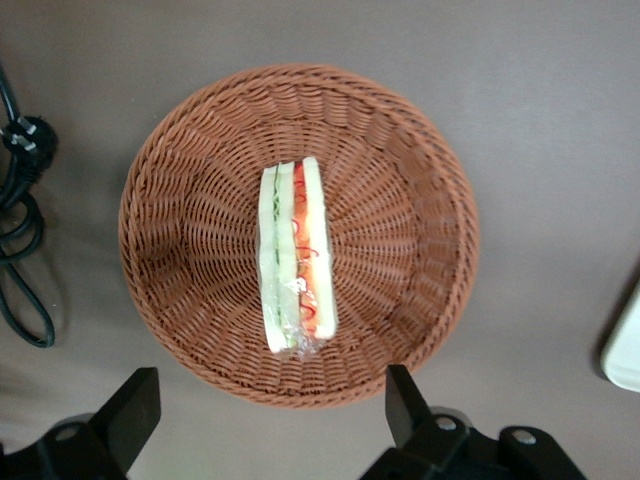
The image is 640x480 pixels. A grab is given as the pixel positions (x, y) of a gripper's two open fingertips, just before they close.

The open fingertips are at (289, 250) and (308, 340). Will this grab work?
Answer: No

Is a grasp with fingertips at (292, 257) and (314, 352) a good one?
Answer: No

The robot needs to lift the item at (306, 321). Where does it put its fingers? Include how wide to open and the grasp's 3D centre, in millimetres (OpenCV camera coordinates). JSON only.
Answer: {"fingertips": [[250, 304], [348, 290]], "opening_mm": 71, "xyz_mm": [-17, 37, 276]}

